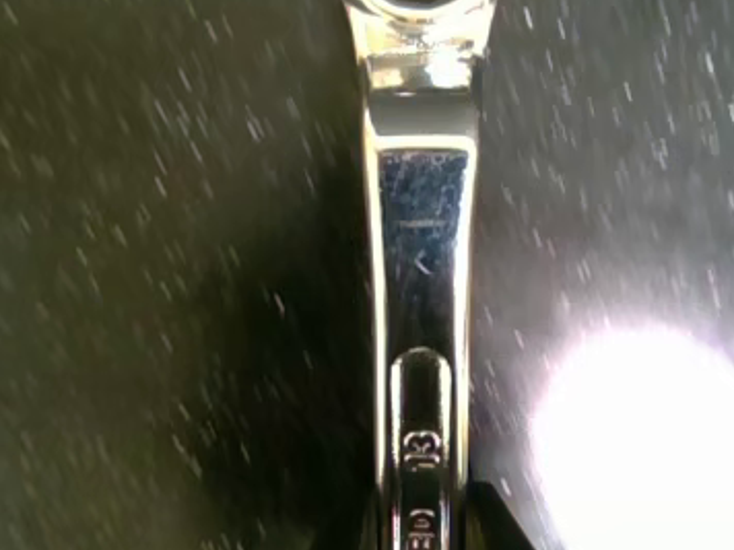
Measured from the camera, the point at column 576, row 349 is 0.097 metres away.
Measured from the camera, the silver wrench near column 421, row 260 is 0.082 metres away.
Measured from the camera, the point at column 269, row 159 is 0.096 metres away.
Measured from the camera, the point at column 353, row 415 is 0.098 metres away.
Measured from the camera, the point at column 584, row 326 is 0.097 metres away.
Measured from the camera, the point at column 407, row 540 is 0.086 metres away.
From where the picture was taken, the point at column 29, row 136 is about 0.096 metres away.
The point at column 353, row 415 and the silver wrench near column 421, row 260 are 0.029 metres apart.
